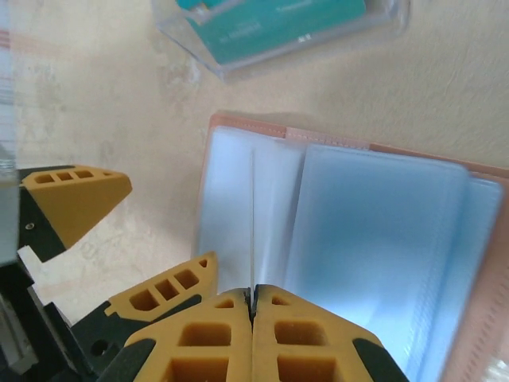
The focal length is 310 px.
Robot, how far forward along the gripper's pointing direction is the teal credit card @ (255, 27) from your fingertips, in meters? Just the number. 0.093
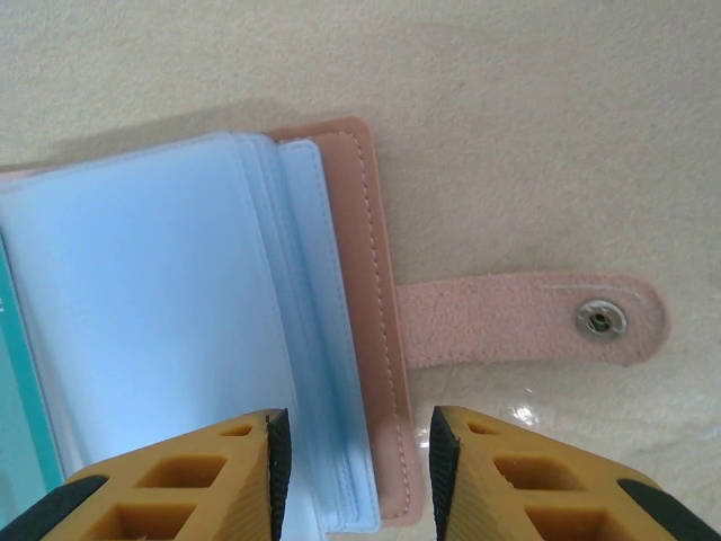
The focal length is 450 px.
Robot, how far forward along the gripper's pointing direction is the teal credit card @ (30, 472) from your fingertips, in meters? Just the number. 0.012
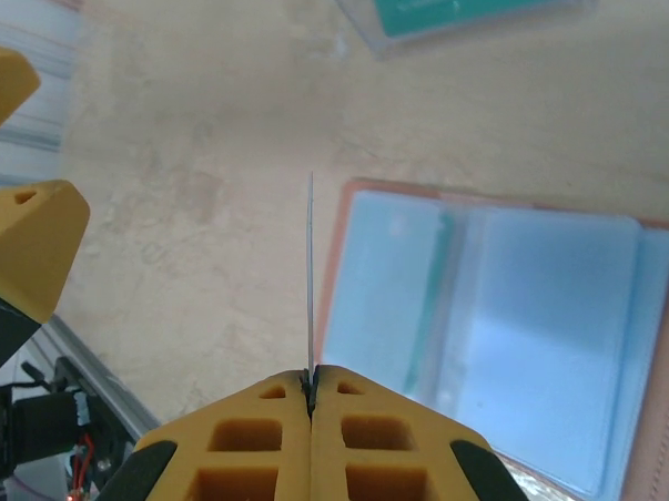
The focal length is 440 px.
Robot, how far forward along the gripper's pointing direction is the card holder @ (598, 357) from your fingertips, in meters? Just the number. 0.048
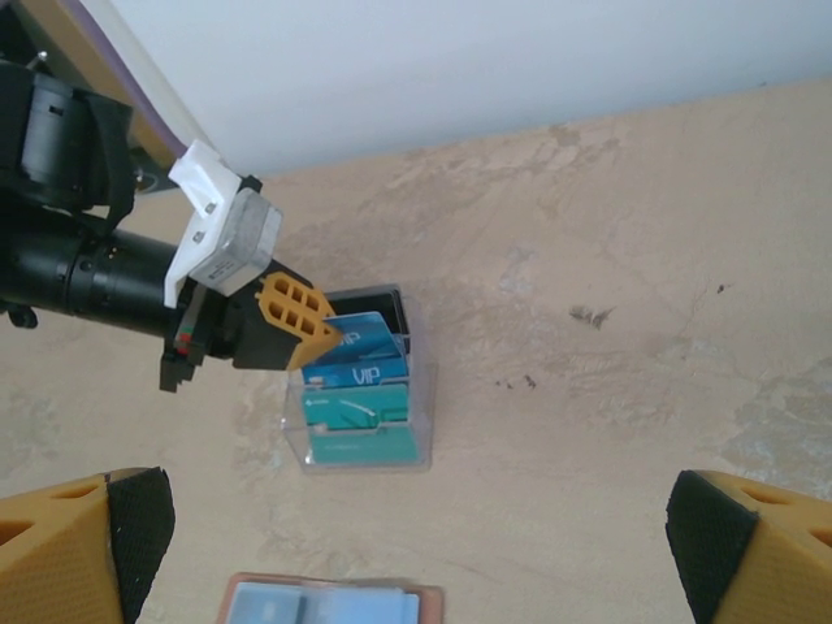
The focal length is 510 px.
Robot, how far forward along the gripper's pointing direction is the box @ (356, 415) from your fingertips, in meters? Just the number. 0.235
